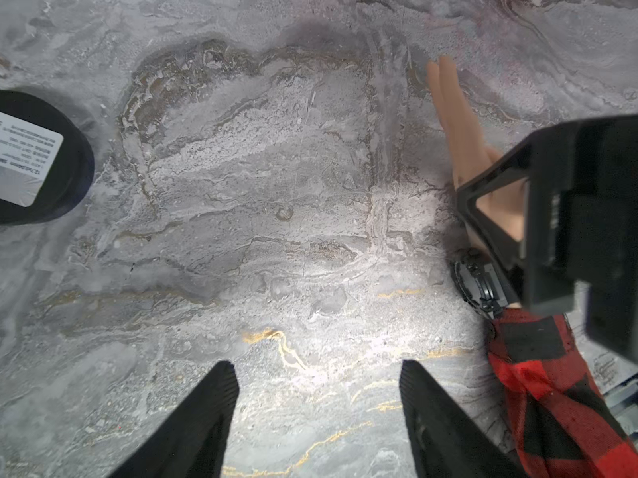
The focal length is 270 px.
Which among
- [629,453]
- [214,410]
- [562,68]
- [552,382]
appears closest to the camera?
[214,410]

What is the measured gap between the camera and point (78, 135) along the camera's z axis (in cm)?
18.0

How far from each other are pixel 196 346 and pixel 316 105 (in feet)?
0.679

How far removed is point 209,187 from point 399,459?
0.845ft

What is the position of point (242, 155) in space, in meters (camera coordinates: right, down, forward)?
(-0.063, -0.065, 0.216)

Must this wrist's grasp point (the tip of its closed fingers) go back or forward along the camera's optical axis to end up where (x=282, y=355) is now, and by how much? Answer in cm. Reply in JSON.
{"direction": "forward", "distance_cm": 11.5}

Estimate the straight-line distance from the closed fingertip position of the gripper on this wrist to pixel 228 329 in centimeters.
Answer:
13.0

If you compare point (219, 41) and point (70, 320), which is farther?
point (219, 41)

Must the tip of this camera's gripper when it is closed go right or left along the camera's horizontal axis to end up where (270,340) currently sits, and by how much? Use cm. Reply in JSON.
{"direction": "left", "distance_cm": 3.8}

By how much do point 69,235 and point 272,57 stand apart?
203 millimetres

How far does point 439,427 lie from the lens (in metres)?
0.070

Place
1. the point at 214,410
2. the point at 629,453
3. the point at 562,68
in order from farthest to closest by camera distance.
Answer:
the point at 562,68, the point at 629,453, the point at 214,410

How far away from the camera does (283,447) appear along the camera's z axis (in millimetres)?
208

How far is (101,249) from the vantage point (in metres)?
0.193

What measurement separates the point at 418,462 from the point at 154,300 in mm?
189

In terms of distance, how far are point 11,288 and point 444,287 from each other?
326 mm

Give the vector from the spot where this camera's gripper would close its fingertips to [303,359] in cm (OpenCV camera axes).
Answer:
(-1.3, 4.2, 11.8)

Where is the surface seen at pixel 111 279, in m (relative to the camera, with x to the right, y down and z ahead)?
(-0.149, 0.027, 0.193)

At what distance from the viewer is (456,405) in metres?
0.073

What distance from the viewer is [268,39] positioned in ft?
0.744

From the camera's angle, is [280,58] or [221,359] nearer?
[221,359]

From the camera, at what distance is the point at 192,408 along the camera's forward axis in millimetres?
72

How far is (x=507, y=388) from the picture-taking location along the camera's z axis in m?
0.233

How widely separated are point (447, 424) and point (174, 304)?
19.2 centimetres

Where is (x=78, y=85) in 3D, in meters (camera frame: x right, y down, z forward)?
(-0.181, -0.108, 0.196)

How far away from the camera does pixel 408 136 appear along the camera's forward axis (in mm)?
248

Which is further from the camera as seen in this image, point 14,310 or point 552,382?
point 552,382
